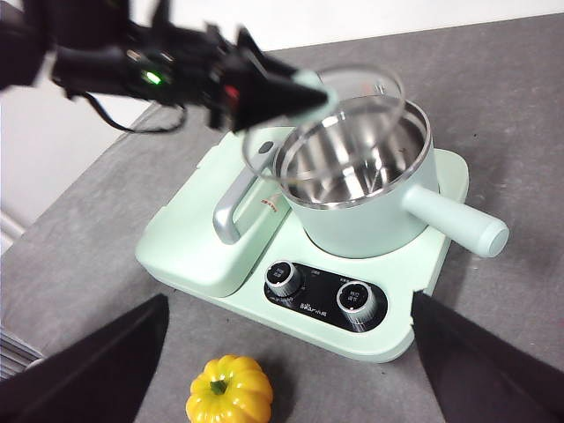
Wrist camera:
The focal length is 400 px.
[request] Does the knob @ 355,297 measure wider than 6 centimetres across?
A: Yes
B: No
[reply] B
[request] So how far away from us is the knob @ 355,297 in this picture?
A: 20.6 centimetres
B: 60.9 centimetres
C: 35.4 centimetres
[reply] C
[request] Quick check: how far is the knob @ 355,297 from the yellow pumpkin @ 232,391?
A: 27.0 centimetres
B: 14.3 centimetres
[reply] B
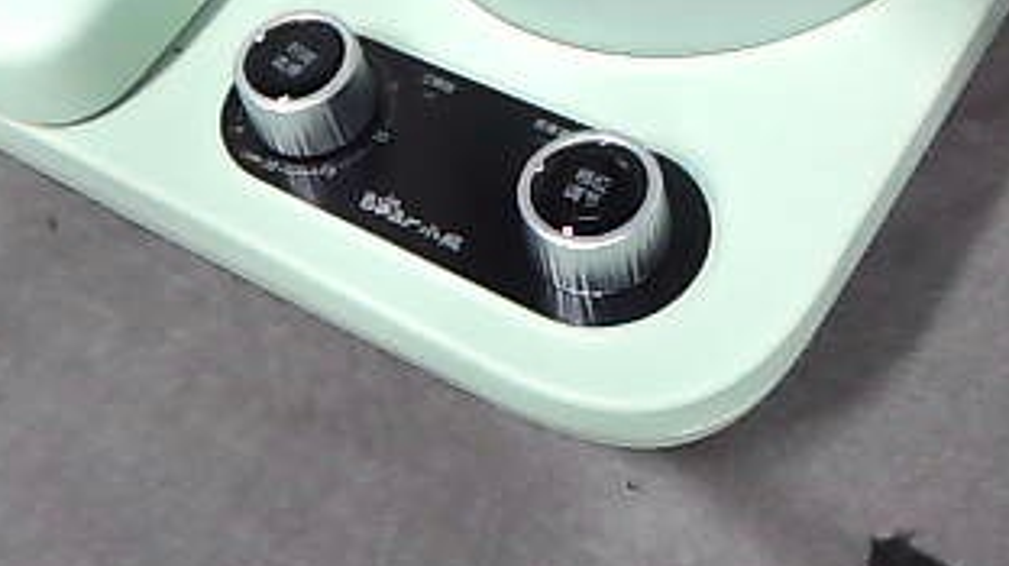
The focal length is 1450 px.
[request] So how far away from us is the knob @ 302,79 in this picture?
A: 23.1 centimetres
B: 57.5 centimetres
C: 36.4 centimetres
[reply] C
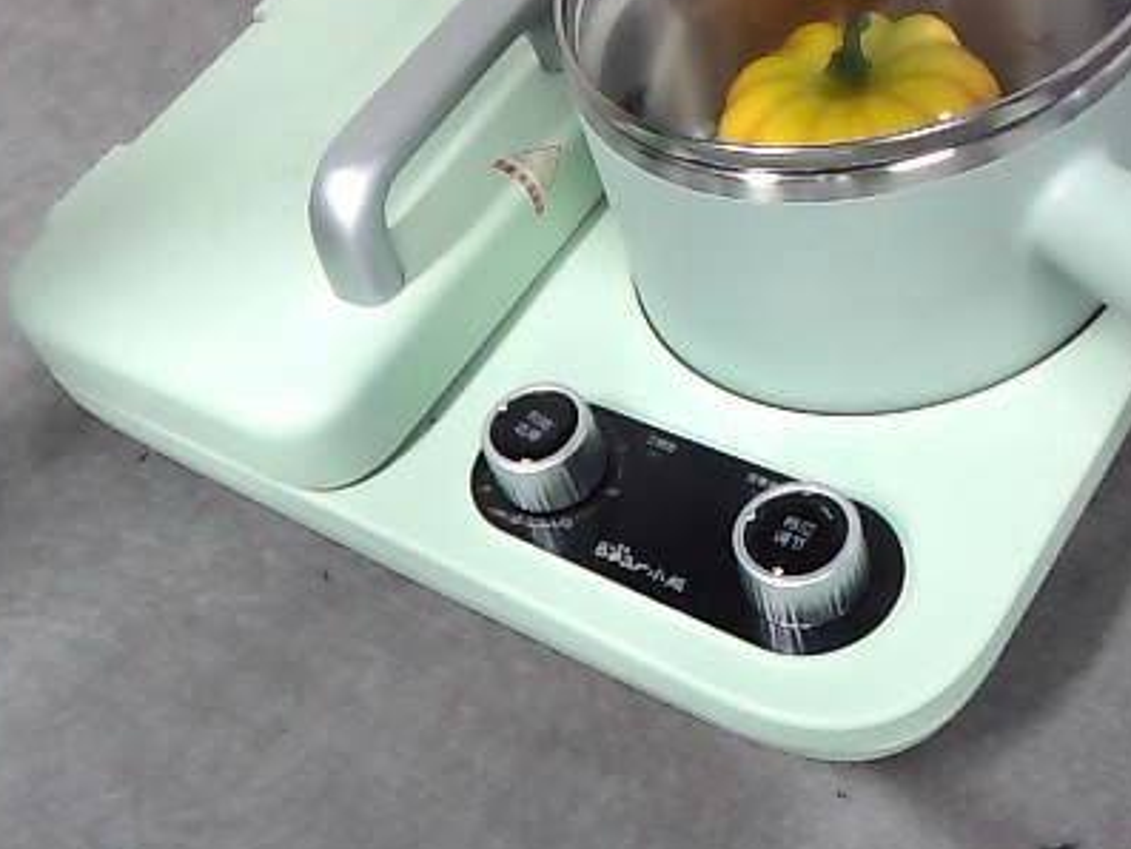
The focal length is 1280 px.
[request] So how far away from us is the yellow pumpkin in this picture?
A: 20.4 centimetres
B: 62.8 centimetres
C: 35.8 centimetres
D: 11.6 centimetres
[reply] C
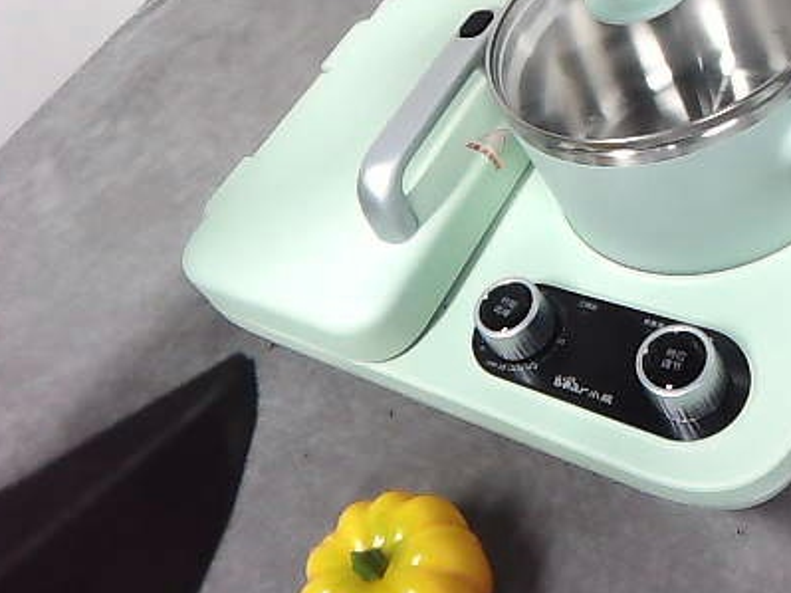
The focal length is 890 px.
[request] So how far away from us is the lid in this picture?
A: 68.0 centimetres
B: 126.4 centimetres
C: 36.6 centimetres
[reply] C
